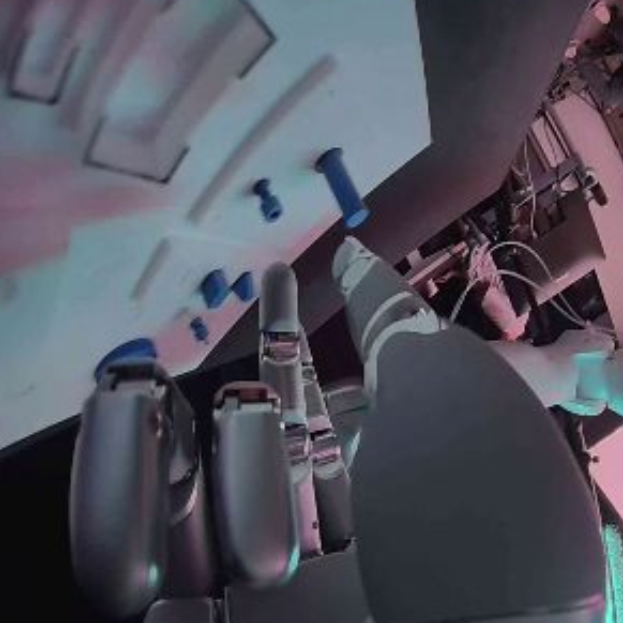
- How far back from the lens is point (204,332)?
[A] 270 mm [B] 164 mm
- [A]
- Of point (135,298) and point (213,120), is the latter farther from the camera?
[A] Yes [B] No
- [B]
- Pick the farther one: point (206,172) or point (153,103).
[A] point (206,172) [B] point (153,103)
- [A]
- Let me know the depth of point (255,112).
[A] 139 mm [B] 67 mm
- [A]
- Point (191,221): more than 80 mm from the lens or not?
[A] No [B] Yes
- [B]
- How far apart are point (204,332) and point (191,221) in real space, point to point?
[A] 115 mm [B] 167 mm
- [A]
